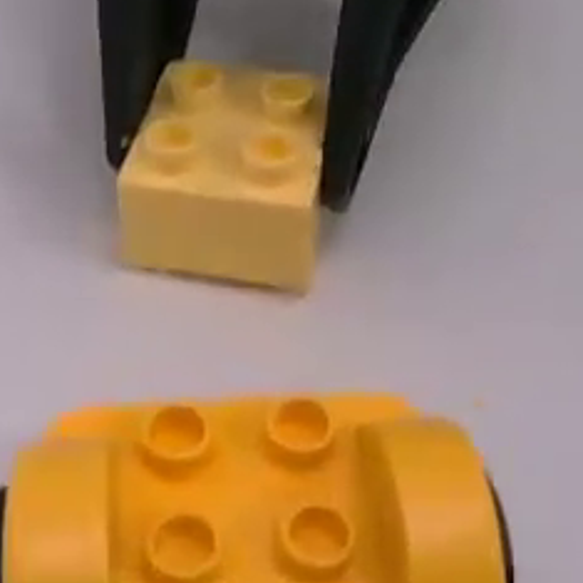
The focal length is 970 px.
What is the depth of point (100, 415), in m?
0.130
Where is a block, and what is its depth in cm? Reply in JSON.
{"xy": [217, 182], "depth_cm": 15.8}
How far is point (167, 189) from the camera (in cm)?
15.7
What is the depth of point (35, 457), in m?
0.115
